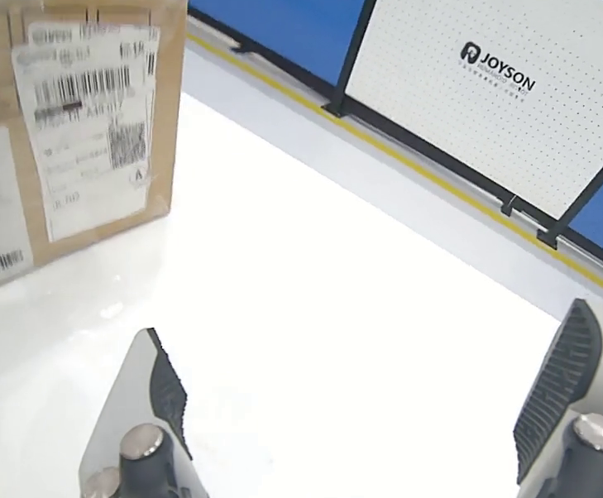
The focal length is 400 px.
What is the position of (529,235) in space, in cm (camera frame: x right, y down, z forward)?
(118.7, -5.1, 196.1)

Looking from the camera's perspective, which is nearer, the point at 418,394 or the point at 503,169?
the point at 418,394

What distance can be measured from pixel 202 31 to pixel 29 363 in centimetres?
289.4

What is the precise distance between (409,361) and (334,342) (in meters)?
0.062

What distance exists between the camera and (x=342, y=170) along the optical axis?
1912 millimetres

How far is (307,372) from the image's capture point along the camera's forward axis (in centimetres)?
27.5

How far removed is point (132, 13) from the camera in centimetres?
24.5

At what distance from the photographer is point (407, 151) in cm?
229.4

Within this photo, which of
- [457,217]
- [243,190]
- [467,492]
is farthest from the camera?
[457,217]

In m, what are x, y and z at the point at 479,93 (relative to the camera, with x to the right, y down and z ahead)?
(0.899, -0.786, 2.013)

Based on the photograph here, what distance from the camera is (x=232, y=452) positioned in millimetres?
227

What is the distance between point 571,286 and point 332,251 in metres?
1.829

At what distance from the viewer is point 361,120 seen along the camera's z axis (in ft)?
7.927

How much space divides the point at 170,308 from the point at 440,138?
219.4 centimetres

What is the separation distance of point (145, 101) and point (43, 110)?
6.2 centimetres

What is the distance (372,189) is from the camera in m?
1.861

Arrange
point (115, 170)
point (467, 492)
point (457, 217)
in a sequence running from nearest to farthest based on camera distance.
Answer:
1. point (467, 492)
2. point (115, 170)
3. point (457, 217)

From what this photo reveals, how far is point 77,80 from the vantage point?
24.2cm

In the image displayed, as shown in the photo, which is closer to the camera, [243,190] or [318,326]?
[318,326]

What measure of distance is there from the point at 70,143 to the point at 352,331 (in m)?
0.218

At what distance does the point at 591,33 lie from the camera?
1657 millimetres

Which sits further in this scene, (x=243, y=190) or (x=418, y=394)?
(x=243, y=190)

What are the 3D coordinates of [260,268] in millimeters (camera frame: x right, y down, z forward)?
(-35, 22, 338)
